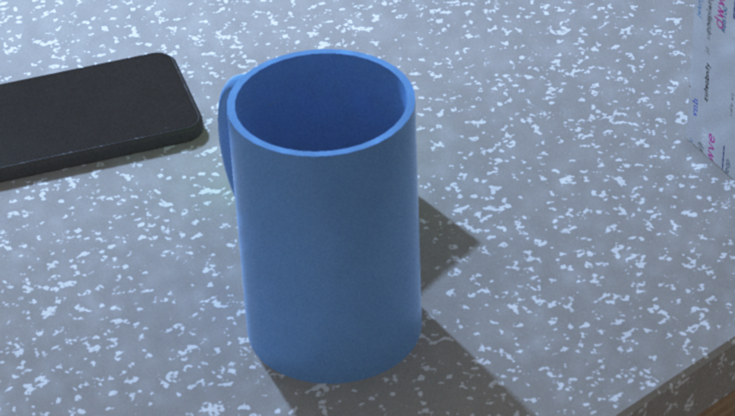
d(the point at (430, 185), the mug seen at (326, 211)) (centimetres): 16.1
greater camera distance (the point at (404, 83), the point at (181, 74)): point at (181, 74)
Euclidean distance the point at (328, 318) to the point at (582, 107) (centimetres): 22.2
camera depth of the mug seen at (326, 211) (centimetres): 82.5
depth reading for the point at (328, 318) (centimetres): 85.7
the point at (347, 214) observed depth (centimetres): 82.7
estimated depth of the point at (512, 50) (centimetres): 106.3
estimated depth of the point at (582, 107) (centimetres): 102.3
